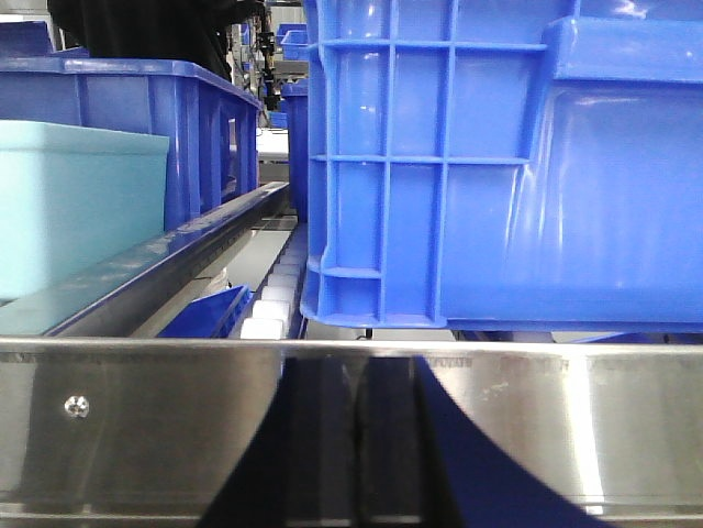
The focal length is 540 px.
Pixel (294, 123) has a depth from the camera of 700 mm.
Checking pixel (231, 405) against pixel (538, 261), the one with less depth is pixel (231, 405).
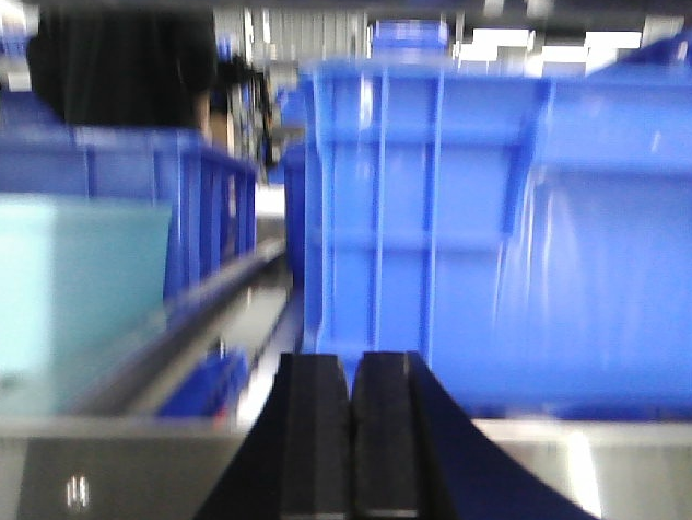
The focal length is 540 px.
Pixel (566, 343) has a depth from the camera of 295 mm.
Checking pixel (340, 293) against pixel (106, 314), the one with less depth is pixel (340, 293).
